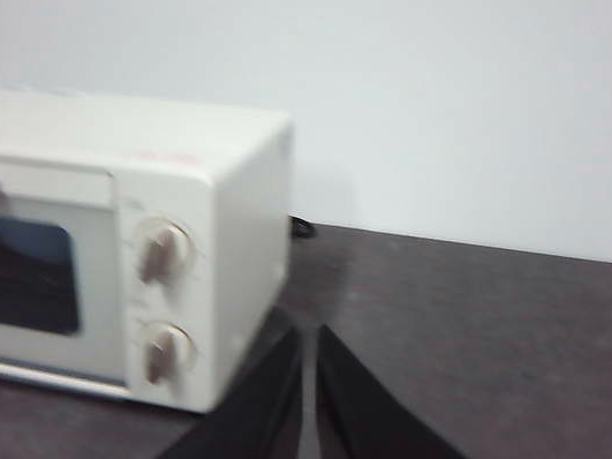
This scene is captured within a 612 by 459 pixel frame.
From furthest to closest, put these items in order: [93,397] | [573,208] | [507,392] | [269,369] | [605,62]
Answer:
[573,208], [605,62], [507,392], [93,397], [269,369]

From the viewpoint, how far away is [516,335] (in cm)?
53.1

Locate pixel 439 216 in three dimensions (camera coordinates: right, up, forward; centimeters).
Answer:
(18.5, 1.8, 71.9)

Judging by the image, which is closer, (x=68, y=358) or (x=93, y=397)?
(x=68, y=358)

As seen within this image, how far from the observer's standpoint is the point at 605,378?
477mm

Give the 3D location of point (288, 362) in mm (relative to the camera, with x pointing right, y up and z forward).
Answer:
(-3, -26, 102)

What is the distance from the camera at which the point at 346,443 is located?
0.080 m

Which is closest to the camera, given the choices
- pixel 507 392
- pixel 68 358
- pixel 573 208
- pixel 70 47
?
pixel 68 358

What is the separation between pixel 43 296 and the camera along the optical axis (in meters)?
0.364

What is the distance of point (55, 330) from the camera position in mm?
374

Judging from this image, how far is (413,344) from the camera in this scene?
1.659ft

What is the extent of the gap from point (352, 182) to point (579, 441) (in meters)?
0.419

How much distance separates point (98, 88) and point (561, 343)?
0.672 meters

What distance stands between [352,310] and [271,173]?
0.661 feet

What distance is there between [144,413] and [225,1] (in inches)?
19.84

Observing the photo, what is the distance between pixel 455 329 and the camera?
533mm

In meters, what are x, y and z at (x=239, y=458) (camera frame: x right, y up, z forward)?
(-0.009, -0.031, 0.072)

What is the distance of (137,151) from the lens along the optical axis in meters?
0.328

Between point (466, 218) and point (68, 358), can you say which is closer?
point (68, 358)

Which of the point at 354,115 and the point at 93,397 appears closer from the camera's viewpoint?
the point at 93,397

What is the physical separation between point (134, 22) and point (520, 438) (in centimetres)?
65.6

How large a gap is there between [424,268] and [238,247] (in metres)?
0.355

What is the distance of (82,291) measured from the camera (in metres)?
0.353
